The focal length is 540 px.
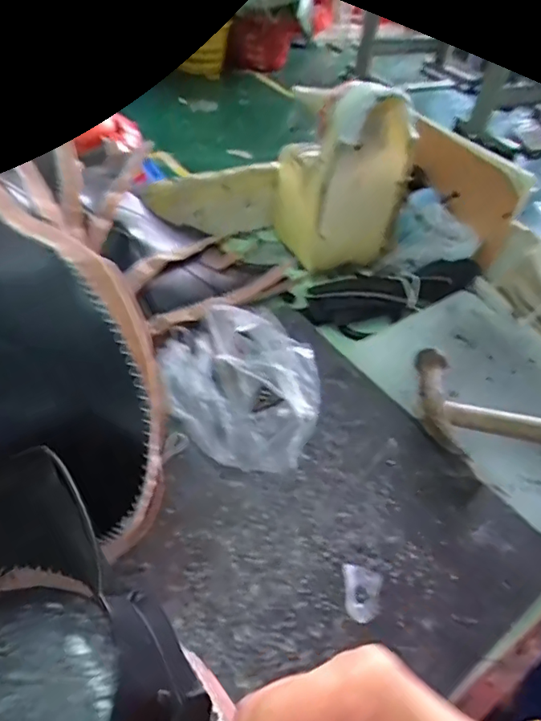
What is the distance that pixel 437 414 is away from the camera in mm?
453

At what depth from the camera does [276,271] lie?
1.930 feet

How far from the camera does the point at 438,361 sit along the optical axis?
48.8 centimetres

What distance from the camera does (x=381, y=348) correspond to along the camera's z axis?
0.55 metres

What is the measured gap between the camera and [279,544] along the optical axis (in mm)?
373

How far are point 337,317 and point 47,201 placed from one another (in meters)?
0.30

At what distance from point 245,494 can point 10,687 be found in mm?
180

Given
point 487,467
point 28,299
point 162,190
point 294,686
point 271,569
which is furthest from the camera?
point 162,190

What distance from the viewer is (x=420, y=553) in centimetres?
38.2

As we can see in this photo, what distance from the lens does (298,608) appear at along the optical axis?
1.123 feet

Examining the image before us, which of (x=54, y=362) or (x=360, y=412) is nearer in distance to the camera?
(x=54, y=362)

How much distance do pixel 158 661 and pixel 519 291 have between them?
0.51 m

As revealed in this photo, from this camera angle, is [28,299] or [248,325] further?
[248,325]

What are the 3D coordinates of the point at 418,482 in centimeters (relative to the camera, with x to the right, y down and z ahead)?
(11.7, 9.7, 42.2)

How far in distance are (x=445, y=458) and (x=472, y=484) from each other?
1.17 inches

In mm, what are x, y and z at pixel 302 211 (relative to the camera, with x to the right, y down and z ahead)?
(36, -168, 603)

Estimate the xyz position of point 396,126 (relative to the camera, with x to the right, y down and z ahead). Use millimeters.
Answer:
(126, -235, 537)

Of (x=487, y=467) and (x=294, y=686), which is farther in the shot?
(x=487, y=467)

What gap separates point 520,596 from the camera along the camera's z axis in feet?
1.22

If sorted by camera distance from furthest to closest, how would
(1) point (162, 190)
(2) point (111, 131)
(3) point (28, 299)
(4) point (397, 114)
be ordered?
1. (2) point (111, 131)
2. (1) point (162, 190)
3. (4) point (397, 114)
4. (3) point (28, 299)

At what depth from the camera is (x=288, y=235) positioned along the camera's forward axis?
2.139 feet

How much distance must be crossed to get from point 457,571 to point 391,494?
6.9 cm

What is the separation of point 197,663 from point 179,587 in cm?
5.3
